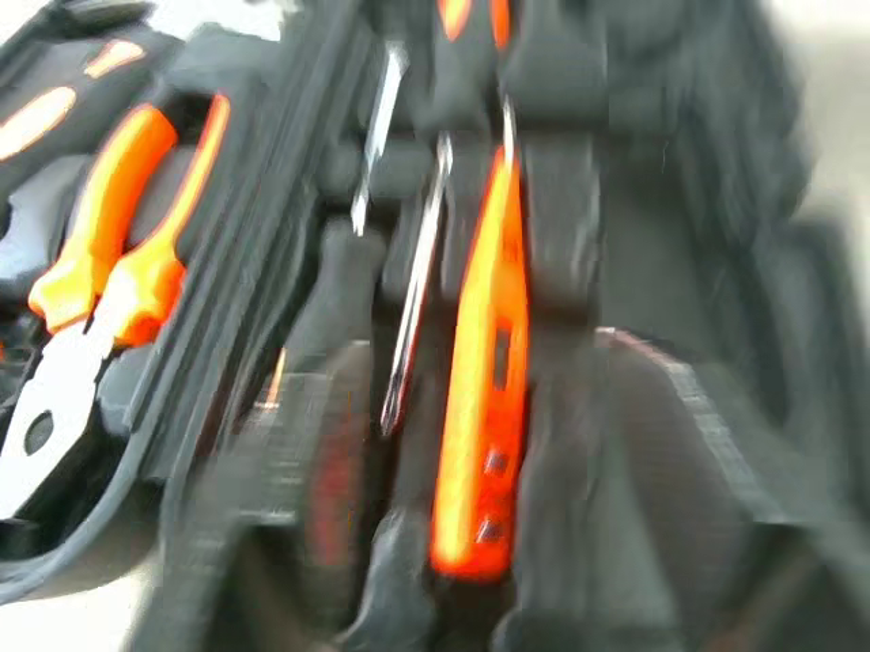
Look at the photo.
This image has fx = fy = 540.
The estimated width of the seated tester @ (483, 368) is 19 mm.
